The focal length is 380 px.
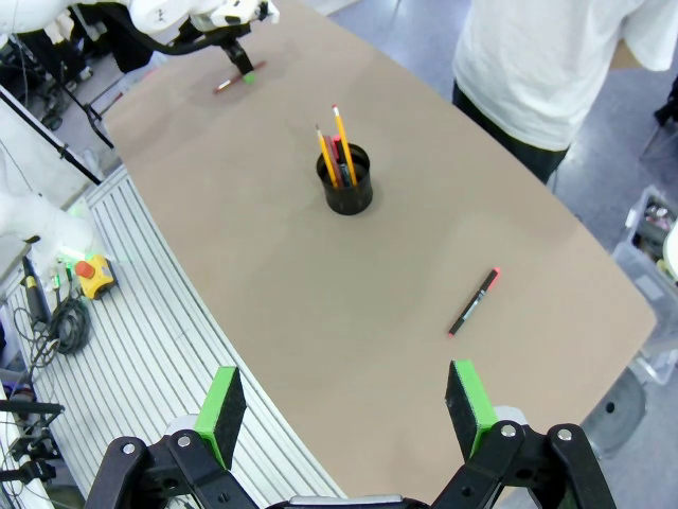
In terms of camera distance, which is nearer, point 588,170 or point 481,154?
point 481,154

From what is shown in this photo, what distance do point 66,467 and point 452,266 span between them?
1019 millimetres

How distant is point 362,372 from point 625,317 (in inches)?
18.51

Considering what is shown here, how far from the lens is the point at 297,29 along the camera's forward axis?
0.822 meters

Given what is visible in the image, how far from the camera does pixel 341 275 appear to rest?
2.048 feet

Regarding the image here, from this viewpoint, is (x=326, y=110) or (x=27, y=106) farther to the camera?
(x=27, y=106)

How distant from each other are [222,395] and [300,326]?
1.606ft

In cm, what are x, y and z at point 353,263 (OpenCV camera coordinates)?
(2.1, -0.2, 62.8)

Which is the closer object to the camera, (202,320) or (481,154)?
(481,154)

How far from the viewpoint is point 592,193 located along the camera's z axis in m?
1.553

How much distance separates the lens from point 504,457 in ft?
0.271

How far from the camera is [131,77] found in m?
1.773

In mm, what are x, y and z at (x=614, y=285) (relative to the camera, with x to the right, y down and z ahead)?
(483, 37, 556)

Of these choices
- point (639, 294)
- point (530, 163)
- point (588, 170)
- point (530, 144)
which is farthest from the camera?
point (588, 170)

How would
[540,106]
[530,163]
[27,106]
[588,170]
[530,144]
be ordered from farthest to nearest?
[27,106] > [588,170] > [530,163] > [530,144] > [540,106]

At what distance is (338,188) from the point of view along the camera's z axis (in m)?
0.572

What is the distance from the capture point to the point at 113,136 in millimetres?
795

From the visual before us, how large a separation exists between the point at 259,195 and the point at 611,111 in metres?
2.106

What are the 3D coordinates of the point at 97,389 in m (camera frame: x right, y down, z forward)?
(-0.574, 0.296, 0.751)

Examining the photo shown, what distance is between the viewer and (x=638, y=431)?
120.6cm

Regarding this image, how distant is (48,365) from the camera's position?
30.77 inches

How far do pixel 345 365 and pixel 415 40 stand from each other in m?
2.093

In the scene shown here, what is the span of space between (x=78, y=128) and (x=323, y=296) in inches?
99.99
